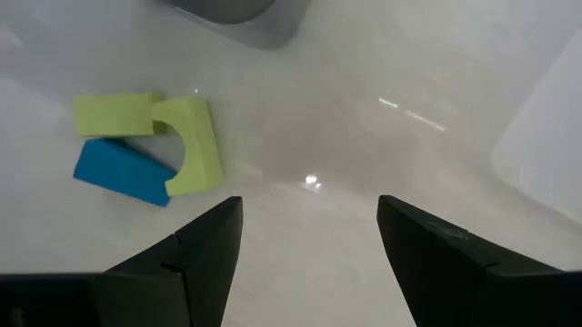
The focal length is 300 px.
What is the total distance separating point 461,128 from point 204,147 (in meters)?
0.16

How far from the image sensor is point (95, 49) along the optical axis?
0.22 m

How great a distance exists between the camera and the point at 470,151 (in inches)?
7.36

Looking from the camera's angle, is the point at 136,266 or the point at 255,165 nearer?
the point at 136,266

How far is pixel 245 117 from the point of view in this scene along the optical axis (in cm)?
20.7

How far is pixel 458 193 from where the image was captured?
19.1 cm

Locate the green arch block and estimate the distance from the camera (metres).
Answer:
[194,144], 0.182 metres

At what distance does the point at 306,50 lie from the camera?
0.640 ft

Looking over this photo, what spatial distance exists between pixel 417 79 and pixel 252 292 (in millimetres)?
190

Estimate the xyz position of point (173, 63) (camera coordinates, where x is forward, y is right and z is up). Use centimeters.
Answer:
(21.0, -8.3, 7.2)

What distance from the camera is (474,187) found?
7.46 inches

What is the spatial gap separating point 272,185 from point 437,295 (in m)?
0.15

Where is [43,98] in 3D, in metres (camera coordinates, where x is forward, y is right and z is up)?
(0.231, -0.194, 0.051)

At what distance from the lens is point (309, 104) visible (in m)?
0.20

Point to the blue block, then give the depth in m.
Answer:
(123, 173), 0.205 m

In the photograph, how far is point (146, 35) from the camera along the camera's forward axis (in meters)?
0.21

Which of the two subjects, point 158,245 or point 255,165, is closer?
point 158,245

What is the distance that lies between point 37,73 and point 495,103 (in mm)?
328
